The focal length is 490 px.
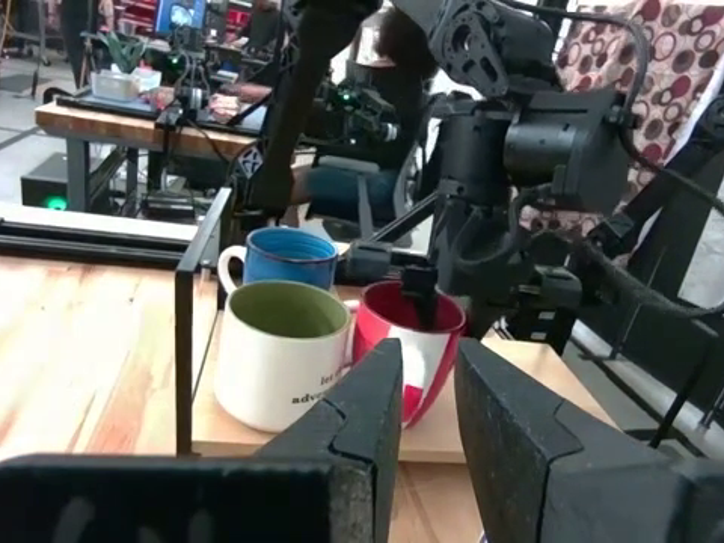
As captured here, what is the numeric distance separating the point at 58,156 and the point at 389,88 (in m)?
1.52

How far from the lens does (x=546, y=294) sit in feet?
1.29

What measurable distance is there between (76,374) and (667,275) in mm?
2617

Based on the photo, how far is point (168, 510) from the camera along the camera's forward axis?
3.6 centimetres

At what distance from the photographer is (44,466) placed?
3.6cm

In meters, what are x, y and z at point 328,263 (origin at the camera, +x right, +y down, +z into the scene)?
(-0.031, -0.008, 0.452)

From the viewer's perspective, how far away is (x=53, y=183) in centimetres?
193.2

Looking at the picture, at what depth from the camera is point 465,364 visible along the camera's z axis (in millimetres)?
92

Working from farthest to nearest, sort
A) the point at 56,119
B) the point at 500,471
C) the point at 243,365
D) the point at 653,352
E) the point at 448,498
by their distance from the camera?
the point at 653,352 → the point at 56,119 → the point at 448,498 → the point at 243,365 → the point at 500,471

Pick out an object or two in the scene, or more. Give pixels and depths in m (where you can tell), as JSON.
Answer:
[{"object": "raised wooden tray", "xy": [417, 438], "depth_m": 0.410}, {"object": "olive green mug", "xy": [281, 350], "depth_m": 0.348}, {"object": "blue mug", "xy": [281, 257]}, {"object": "red mug", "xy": [406, 350]}]

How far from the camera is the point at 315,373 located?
0.36m

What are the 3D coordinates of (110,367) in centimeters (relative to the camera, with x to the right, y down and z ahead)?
(-24.5, 9.4, 48.9)

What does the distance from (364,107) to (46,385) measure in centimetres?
150.3

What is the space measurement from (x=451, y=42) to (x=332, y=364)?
24.9 cm

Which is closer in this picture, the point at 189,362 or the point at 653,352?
the point at 189,362

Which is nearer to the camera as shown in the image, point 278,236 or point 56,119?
point 278,236

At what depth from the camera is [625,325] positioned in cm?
260.8

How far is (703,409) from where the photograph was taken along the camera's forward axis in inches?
87.42
